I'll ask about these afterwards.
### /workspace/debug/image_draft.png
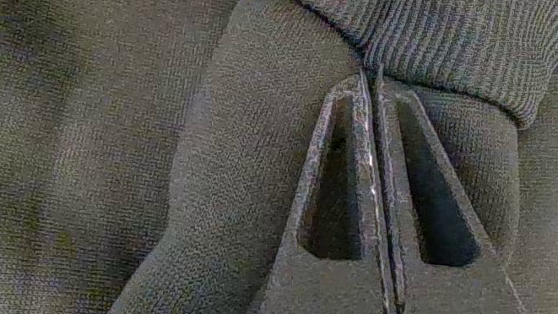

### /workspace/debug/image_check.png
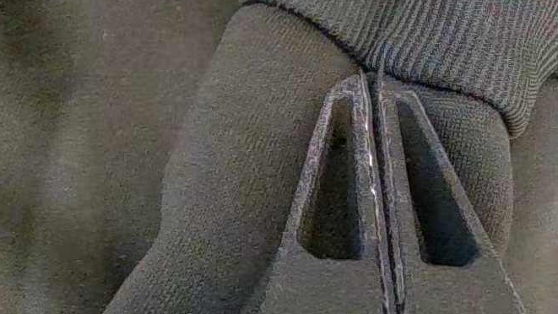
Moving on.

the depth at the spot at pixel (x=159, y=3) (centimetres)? 14.2
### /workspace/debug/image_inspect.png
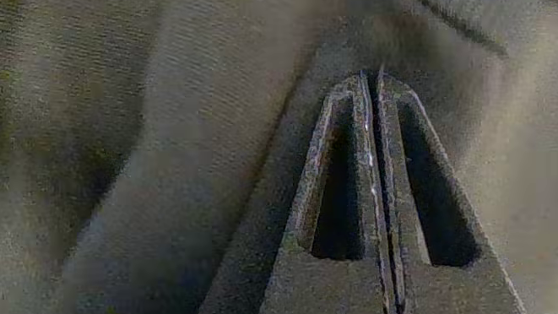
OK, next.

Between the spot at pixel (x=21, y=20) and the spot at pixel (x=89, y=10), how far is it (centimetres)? 1.5
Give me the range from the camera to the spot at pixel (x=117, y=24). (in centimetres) 12.7
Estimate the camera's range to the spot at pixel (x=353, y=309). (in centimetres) 7.6
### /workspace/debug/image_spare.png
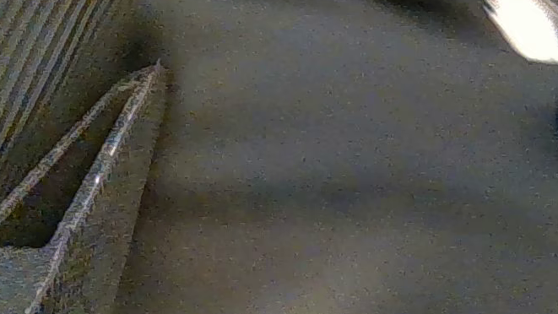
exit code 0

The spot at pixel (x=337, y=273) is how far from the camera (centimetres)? 14.1
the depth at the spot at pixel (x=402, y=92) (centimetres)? 14.3
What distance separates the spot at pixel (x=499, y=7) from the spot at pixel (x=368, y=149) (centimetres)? 5.3
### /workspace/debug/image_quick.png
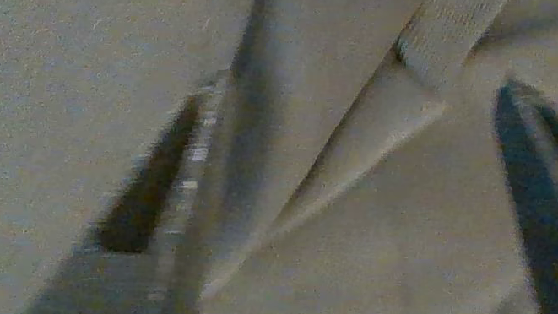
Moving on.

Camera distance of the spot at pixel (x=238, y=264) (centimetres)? 19.5
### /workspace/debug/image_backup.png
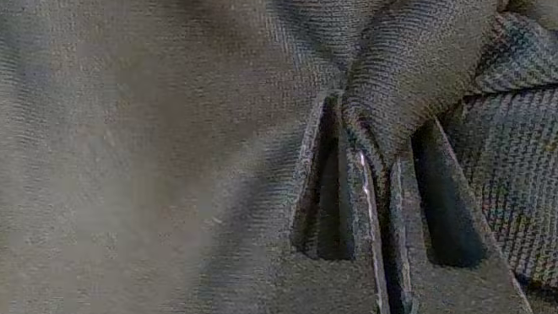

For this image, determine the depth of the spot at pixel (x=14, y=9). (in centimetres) 13.1
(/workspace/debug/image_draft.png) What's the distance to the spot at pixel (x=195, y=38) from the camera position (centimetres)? 13.6
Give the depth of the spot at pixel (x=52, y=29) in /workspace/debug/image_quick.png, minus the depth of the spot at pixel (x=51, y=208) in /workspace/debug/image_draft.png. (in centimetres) 3.1
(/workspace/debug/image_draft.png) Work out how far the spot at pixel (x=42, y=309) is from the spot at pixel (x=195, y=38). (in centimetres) 6.9
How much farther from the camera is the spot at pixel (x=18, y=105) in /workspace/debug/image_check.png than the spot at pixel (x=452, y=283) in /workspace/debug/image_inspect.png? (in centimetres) 5.8
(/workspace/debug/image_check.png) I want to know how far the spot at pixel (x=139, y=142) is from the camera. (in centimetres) 14.1
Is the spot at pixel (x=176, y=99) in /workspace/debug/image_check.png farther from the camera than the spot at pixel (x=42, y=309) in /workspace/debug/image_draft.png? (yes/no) yes
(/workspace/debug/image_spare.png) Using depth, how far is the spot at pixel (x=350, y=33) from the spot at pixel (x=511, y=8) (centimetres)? 4.5
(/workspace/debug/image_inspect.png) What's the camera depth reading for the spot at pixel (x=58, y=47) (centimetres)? 12.7
